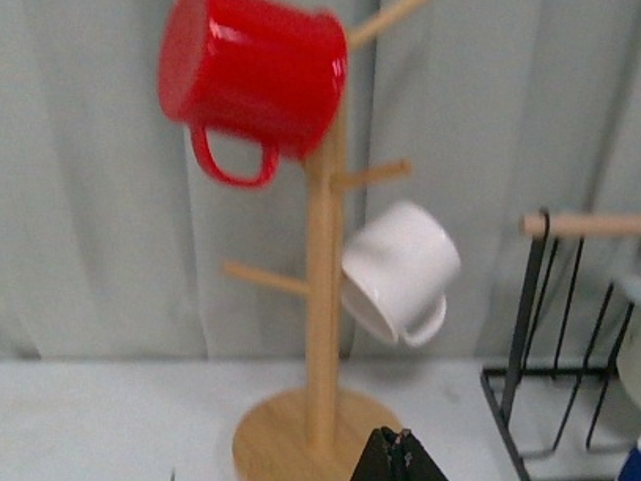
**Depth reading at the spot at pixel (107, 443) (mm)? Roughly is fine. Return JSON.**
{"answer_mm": 452}

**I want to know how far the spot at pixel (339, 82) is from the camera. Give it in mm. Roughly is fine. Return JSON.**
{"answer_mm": 293}

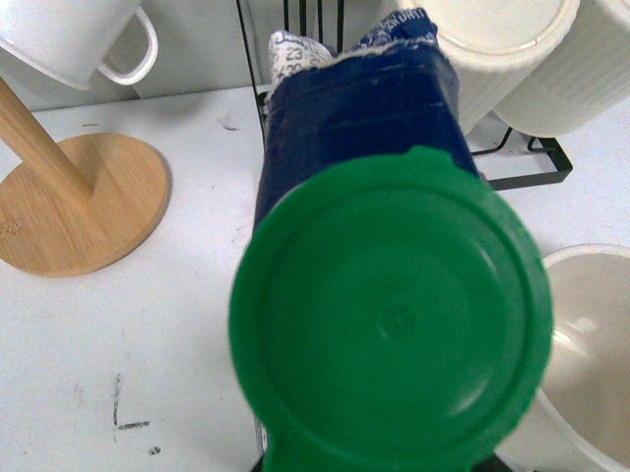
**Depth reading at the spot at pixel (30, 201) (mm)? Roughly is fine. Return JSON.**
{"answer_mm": 280}

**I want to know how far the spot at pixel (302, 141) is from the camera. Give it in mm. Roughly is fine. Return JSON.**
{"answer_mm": 65}

